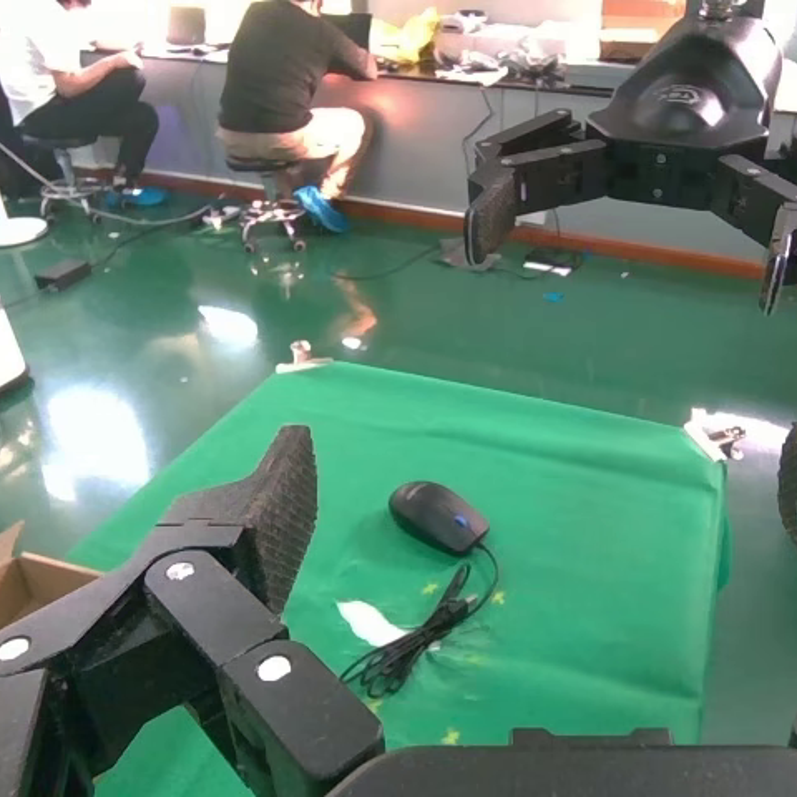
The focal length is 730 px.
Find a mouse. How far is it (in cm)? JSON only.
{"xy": [432, 513], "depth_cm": 70.6}
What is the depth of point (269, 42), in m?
2.525
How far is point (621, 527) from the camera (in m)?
0.738
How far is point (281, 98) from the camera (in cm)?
262.7
